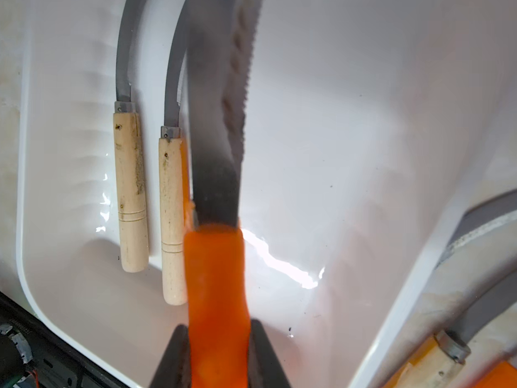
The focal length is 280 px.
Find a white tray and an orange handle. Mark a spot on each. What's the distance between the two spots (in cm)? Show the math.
White tray: pixel (397, 28), depth ≈ 16.5 cm
Orange handle: pixel (214, 244), depth ≈ 7.5 cm
Difference in the image plane ≈ 14.6 cm
Depth difference = 16.5 - 7.5 = 9.0 cm
Total distance = √(difference in the image plane² + depth difference²) = √(14.6² + 9.0²) = 17.2 cm
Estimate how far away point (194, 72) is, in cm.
6.3
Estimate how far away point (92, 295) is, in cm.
24.9
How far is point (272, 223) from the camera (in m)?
0.21
